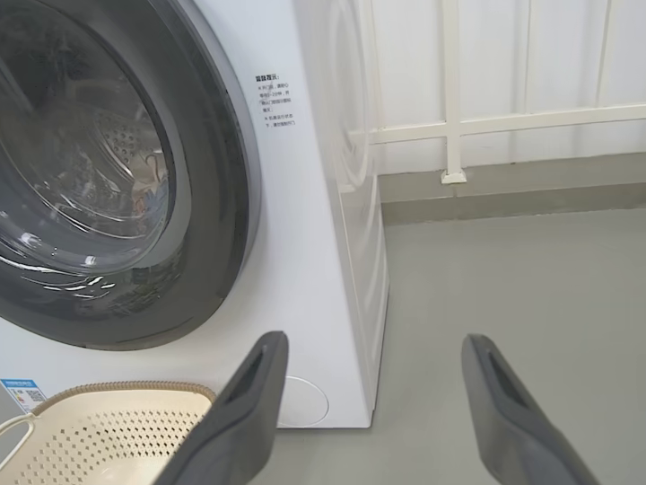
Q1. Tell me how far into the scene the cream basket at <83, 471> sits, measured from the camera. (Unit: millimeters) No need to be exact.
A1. 640 mm

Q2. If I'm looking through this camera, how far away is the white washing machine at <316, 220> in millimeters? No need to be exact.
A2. 465 mm

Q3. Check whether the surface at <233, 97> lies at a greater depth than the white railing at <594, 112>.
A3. Nope

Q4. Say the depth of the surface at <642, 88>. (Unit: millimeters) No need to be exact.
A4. 1077 mm

